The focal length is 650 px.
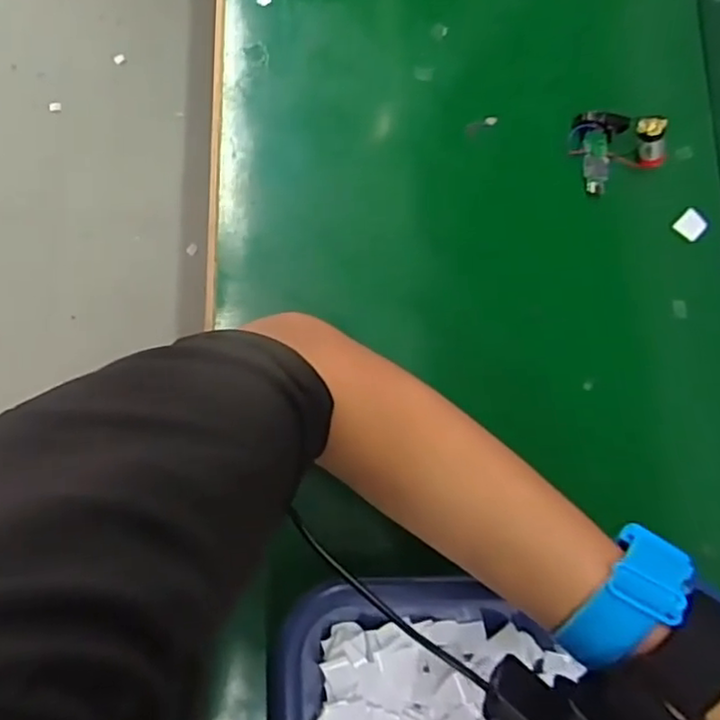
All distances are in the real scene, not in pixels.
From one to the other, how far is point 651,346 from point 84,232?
921 mm

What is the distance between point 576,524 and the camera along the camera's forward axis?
0.289 meters

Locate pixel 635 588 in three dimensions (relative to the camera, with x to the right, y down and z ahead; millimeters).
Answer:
(98, 81, 269)

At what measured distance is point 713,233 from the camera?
0.466m

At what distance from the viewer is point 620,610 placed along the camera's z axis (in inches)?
10.65

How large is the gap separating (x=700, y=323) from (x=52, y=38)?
116.0cm

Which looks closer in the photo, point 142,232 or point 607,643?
point 607,643

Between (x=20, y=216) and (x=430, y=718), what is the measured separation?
1.024 metres

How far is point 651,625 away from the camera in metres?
0.267

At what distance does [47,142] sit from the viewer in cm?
107.0

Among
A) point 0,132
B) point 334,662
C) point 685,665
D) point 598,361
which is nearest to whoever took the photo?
point 685,665

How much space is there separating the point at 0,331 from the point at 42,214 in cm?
21.8

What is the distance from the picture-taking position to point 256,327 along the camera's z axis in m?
0.313

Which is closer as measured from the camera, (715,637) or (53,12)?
(715,637)

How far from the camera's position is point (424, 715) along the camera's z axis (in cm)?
38.5

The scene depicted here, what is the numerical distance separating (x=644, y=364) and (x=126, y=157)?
926 millimetres

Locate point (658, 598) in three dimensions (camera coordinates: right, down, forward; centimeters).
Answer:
(10.5, 8.4, 26.8)

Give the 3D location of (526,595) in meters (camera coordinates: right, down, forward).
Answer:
(0.064, 0.093, 0.291)

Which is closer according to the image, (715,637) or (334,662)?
(715,637)

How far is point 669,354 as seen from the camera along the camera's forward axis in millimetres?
507

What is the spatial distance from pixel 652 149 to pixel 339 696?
37.9 cm

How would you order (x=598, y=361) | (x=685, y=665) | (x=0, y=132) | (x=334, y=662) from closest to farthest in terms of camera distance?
1. (x=685, y=665)
2. (x=334, y=662)
3. (x=598, y=361)
4. (x=0, y=132)

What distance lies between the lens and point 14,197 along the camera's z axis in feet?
3.442
